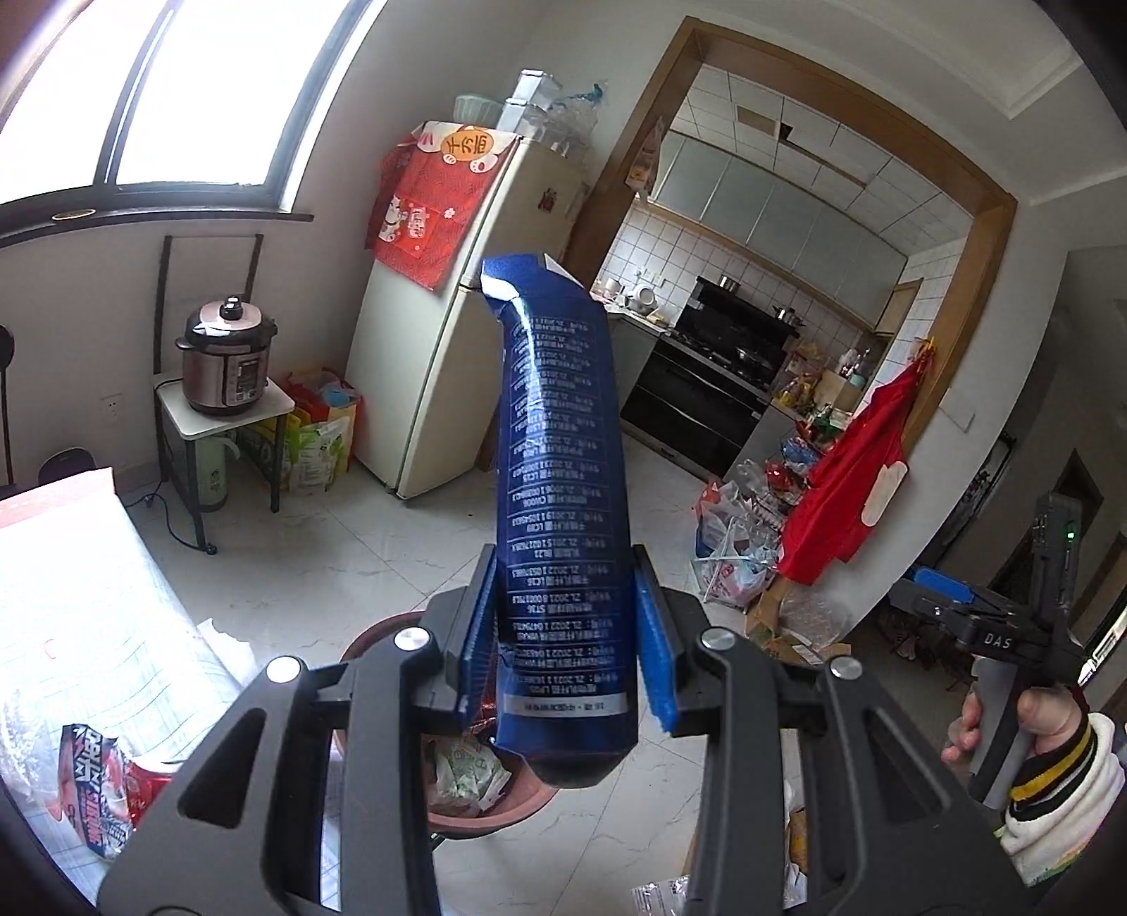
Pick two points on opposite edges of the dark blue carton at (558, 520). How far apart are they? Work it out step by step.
Real span ≈ 3.5 cm
Opposite edges: (497, 522), (628, 518)
Apparent span = √((628 − 497)² + (522 − 518)²) = 131 px
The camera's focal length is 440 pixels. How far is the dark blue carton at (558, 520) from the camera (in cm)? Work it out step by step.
Depth = focal length × real span / apparent span = 440 × 3.5 / 131 = 11.8 cm
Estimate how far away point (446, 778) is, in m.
0.387
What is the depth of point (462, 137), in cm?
110.1
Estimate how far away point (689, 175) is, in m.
2.717
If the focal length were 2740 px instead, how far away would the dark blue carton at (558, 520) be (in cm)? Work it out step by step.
Depth = focal length × real span / apparent span = 2740 × 3.5 / 131 = 73.2 cm
